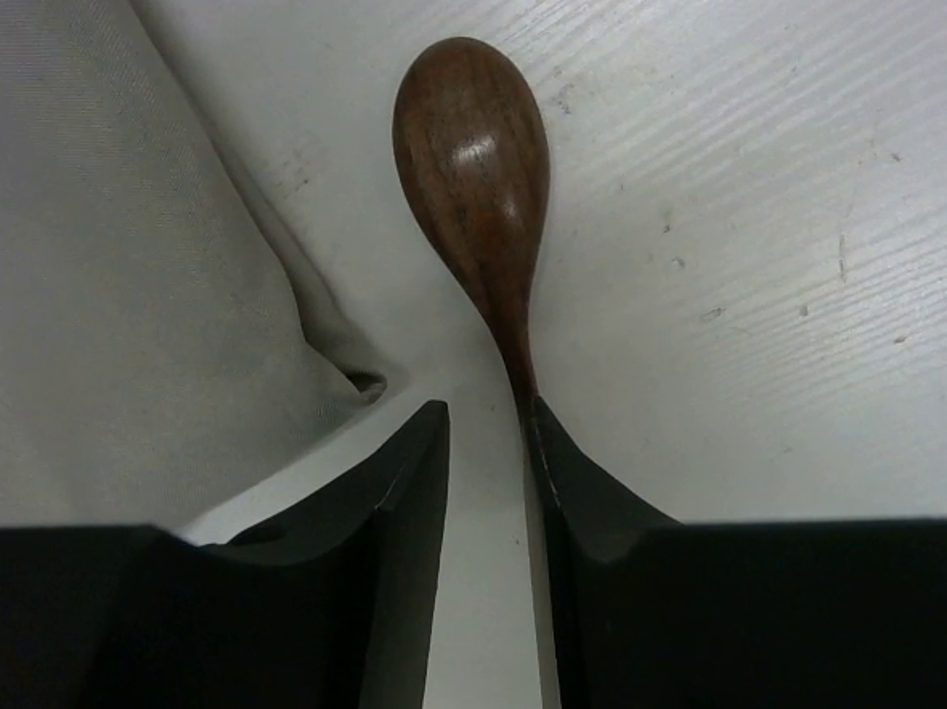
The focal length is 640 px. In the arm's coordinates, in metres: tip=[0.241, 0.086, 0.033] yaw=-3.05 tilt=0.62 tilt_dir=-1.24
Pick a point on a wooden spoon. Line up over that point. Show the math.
Wooden spoon: at (469, 140)
Where the gripper would land: (491, 399)
Gap right in the picture ≈ 0.001 m
Gap up in the picture ≈ 0.061 m
Picture right, in the arm's axes = (cos(yaw), sin(yaw)) = (cos(-3.05), sin(-3.05)) = (-0.996, -0.091)
Picture up, in the arm's axes = (-sin(yaw), cos(yaw)) = (0.091, -0.996)
Move = gap right × picture right + gap up × picture up = 0.001 × (-0.996, -0.091) + 0.061 × (0.091, -0.996) = (0.005, -0.061) m
Goal = tip + move = (0.241, 0.086) + (0.005, -0.061) = (0.246, 0.025) m
Length of the move = √(0.005² + (-0.061)²) = 0.061 m
Lined up before moving (within 0.02 m)? 0.061 ≥ 0.02, so no
